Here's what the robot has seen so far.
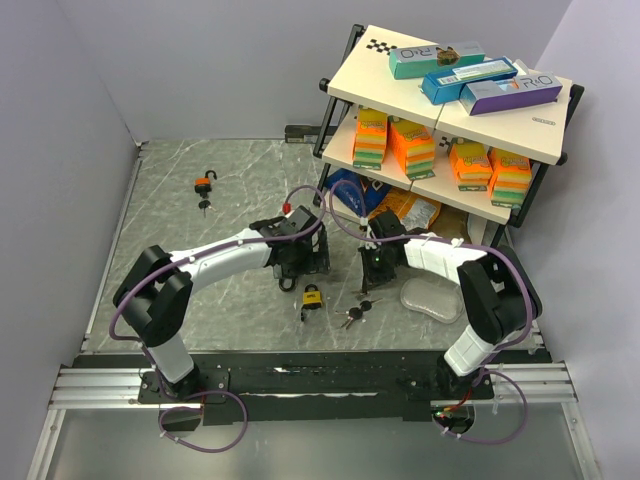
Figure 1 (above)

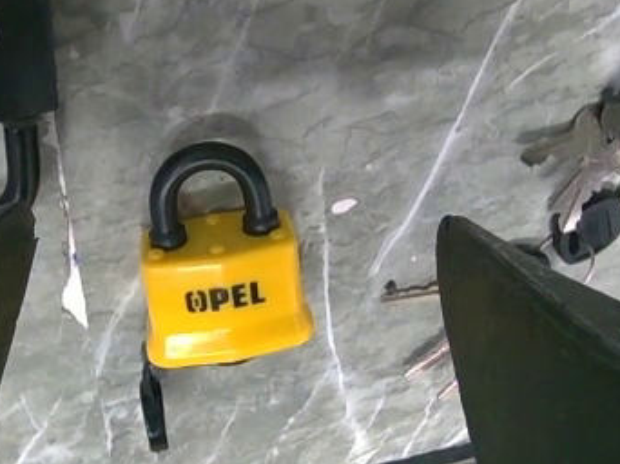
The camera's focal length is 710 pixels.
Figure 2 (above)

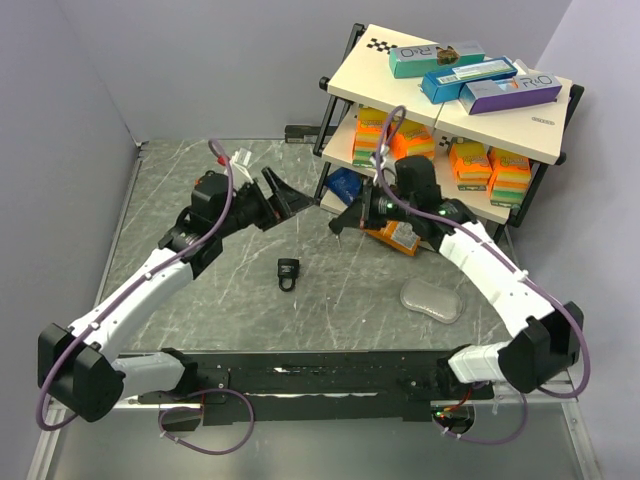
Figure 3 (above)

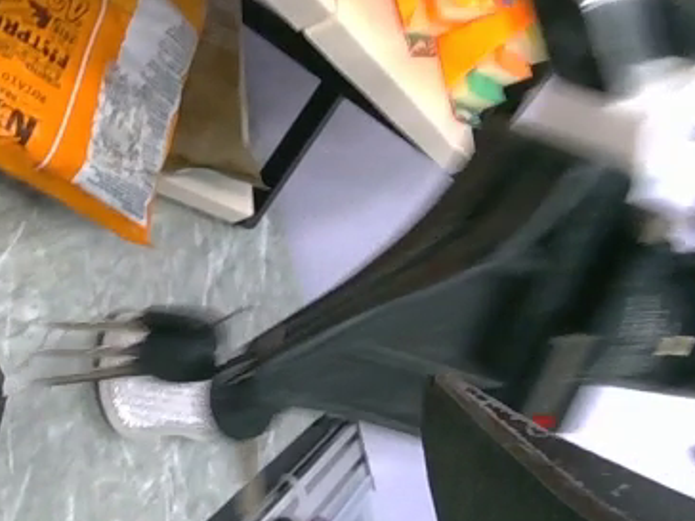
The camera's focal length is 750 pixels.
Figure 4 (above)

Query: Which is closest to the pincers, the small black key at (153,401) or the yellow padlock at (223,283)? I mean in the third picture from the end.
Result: The yellow padlock.
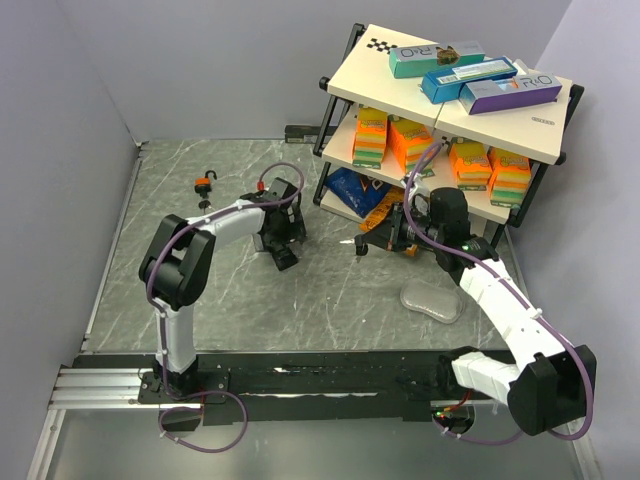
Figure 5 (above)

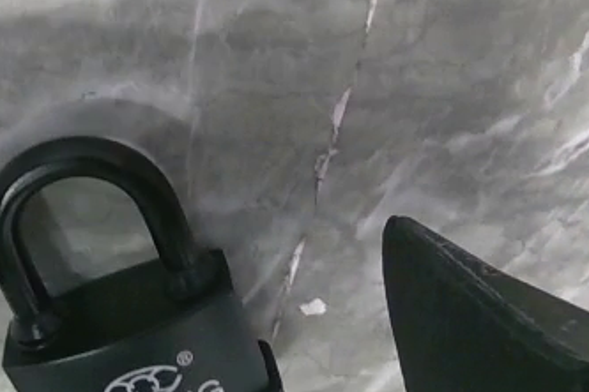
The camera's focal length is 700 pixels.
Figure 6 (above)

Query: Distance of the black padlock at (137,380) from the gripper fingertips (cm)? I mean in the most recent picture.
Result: 3.4 centimeters.
